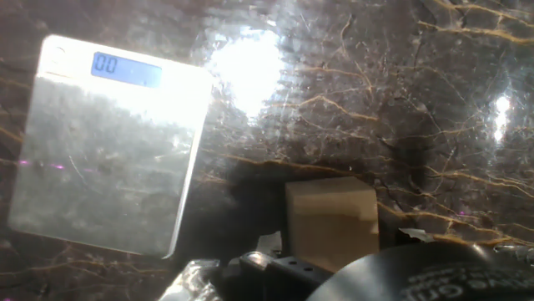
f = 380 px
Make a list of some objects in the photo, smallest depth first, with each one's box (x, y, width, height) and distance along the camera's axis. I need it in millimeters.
- brown cardboard box: [286, 177, 93, 95]; 214 mm
- silver digital kitchen scale: [8, 36, 205, 222]; 240 mm

